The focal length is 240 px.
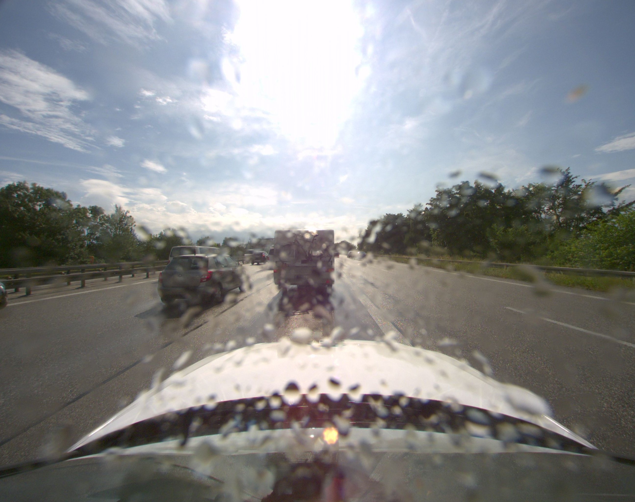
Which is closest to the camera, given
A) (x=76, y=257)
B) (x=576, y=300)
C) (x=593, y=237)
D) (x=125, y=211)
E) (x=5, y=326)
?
(x=5, y=326)

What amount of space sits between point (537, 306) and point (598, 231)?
926 centimetres

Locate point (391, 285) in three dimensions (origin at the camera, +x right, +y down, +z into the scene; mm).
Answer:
(3028, 1531, 10291)

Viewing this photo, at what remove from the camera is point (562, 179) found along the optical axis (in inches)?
918

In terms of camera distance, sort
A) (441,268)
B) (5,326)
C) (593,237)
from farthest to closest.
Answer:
(441,268) > (593,237) > (5,326)

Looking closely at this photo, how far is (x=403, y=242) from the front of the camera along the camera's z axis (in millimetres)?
44610

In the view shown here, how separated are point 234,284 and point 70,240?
37412 millimetres

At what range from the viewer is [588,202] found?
2234 cm

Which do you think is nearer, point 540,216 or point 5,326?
point 5,326

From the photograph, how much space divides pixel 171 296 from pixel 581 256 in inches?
695

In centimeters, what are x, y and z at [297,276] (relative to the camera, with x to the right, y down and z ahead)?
(-87, 92, 825)

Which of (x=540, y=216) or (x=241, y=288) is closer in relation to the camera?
(x=241, y=288)

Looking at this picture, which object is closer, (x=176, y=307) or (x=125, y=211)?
(x=176, y=307)

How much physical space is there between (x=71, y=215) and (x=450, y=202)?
51662mm

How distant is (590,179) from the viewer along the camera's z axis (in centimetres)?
2469

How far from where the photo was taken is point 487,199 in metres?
25.4

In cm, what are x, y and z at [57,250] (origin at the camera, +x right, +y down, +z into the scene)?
(-3253, 8, 2918)

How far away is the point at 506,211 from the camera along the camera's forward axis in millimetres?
22972

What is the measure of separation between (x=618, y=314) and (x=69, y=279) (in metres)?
18.4

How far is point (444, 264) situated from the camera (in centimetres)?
2014

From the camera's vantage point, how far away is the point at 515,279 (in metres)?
12.3

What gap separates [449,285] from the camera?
10.3m

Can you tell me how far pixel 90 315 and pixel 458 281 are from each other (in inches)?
540
